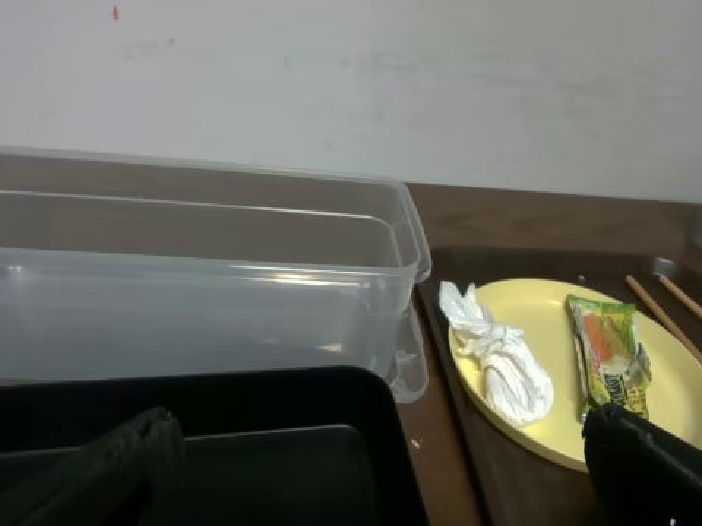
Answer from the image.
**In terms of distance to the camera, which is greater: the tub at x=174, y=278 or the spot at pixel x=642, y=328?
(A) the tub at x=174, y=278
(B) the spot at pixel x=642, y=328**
B

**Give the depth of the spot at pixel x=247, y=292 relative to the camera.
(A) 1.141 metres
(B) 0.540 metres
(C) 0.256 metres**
C

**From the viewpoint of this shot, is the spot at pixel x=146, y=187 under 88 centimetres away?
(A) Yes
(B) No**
A

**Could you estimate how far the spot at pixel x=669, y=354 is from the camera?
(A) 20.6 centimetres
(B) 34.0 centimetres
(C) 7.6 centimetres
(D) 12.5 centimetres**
B

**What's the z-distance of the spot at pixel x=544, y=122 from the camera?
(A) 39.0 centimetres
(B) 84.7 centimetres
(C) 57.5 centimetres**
C

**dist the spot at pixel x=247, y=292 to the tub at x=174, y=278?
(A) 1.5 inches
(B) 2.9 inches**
A

